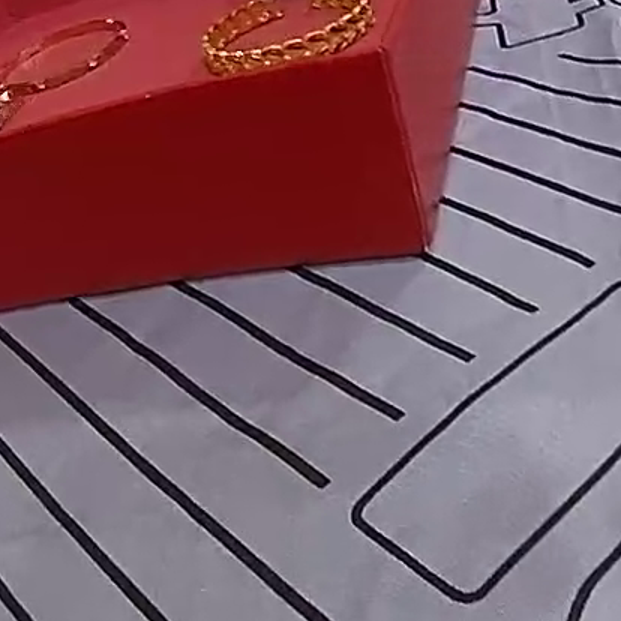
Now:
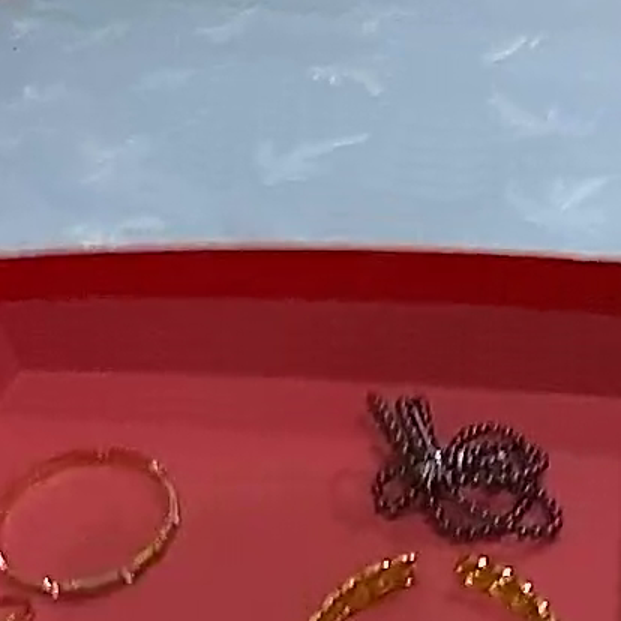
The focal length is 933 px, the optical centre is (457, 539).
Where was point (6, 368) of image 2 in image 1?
[2, 20]
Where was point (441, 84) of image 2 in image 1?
out of view
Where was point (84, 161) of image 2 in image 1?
out of view
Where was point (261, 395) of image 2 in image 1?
out of view
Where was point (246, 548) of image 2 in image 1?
[172, 32]
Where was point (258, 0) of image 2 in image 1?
out of view
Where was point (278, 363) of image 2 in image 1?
out of view
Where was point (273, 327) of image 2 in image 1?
out of view
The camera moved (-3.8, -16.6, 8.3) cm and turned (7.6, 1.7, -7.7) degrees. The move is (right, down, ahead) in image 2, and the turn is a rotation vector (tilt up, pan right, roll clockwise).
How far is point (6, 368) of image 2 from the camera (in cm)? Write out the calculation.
Match in image 1: (2, 20)
Lens distortion: too large to triangulate
Depth by eye ≈ 29.5 cm
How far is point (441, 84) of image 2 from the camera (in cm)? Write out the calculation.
Match in image 1: out of view, so can't triangulate
Depth by eye ≈ 36.9 cm
